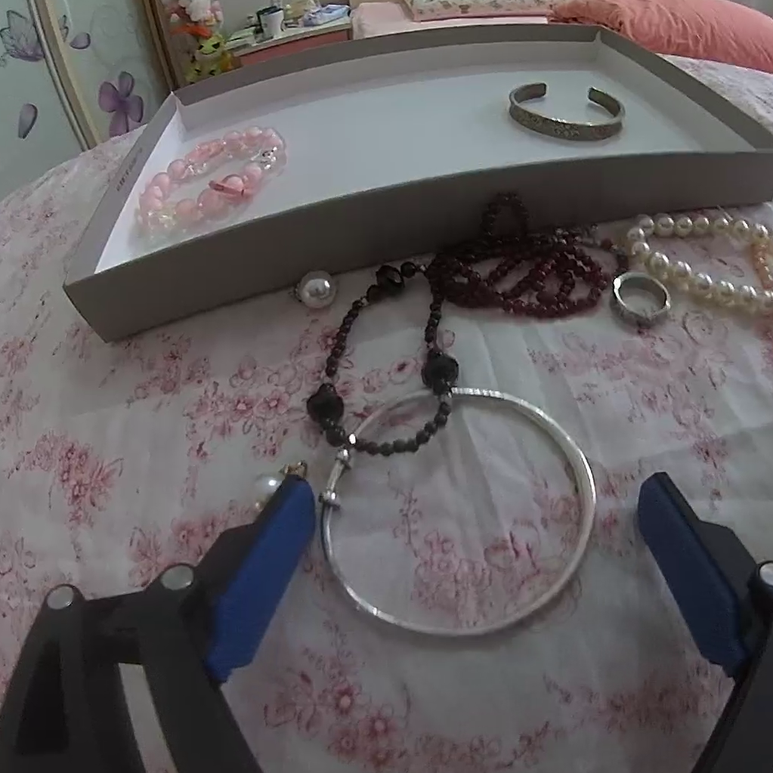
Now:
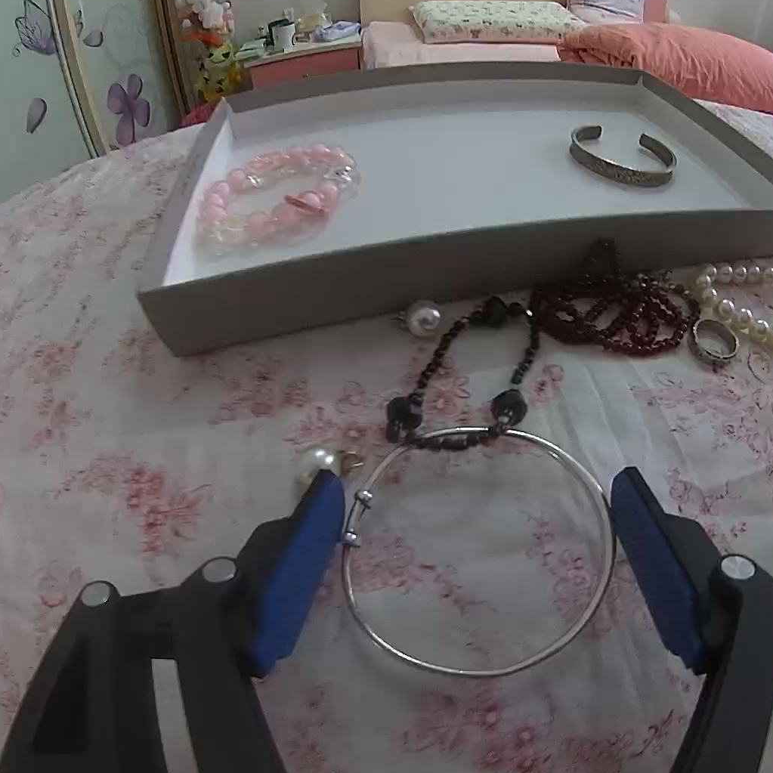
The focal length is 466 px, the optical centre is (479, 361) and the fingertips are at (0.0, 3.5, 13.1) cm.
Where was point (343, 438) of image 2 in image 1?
[232, 412]
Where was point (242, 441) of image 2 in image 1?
[150, 417]
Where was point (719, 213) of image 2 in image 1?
[657, 157]
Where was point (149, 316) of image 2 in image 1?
[77, 306]
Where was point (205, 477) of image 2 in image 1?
[120, 451]
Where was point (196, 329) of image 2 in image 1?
[118, 315]
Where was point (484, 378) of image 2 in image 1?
[373, 348]
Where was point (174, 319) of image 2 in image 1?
[97, 307]
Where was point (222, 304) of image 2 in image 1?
[136, 289]
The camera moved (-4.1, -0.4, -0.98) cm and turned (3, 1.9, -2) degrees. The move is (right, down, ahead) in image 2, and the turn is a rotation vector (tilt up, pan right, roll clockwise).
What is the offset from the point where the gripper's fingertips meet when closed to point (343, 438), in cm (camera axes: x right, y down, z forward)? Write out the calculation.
Match in image 1: (232, 412)
Lens distortion: too large to triangulate
Estimated depth ≈ 13.8 cm
Right of the camera ≈ -4.2 cm
Down from the camera ≈ 2.4 cm
From the fingertips = (right, down, depth) - fingertips = (-4.2, 2.4, 13.8) - (0.0, 3.5, 13.1) = (-4.2, -1.1, 0.7) cm
Between the fingers? maybe
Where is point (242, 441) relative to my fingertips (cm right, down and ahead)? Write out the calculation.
Match in image 1: (150, 417)
Lens distortion: too large to triangulate
Estimated depth ≈ 13.4 cm
Right of the camera ≈ -7.6 cm
Down from the camera ≈ 2.6 cm
From the fingertips = (right, down, depth) - fingertips = (-7.6, 2.6, 13.4) - (0.0, 3.5, 13.1) = (-7.6, -0.9, 0.3) cm
Between the fingers? no
